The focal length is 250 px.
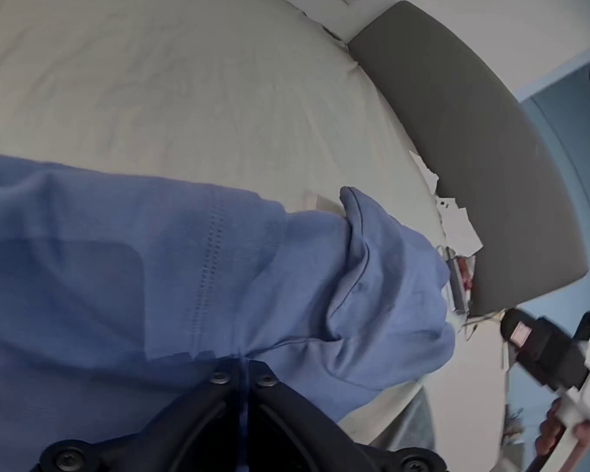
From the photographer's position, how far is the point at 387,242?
0.533 feet

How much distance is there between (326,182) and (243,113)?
3.79 inches

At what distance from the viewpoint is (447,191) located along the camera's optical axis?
806mm

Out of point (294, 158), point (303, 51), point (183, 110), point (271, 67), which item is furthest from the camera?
point (303, 51)

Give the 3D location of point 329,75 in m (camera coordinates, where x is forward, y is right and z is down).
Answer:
(0.445, 0.083, -0.329)

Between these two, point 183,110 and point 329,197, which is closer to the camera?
point 183,110

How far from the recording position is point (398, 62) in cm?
95.0

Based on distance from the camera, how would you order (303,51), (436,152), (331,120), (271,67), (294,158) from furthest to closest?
(436,152) → (303,51) → (331,120) → (271,67) → (294,158)

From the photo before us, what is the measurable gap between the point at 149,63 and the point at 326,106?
9.93 inches

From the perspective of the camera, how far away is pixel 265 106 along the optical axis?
20.7cm

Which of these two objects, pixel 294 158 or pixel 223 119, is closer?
pixel 223 119

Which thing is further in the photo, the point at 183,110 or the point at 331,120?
the point at 331,120

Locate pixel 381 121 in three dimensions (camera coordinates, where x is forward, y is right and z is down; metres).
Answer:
(0.603, 0.242, -0.306)

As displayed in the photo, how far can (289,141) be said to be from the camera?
210mm

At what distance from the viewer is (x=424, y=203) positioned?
579mm

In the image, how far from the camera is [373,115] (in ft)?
1.80

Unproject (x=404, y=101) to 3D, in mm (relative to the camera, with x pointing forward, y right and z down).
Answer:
(939, 502, -587)

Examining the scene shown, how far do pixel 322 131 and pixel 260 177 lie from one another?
0.15 metres

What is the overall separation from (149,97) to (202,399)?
0.546 feet

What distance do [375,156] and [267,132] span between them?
0.26 m

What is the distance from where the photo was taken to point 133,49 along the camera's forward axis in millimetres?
125

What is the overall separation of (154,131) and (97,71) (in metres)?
0.06

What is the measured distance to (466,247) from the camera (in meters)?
0.71
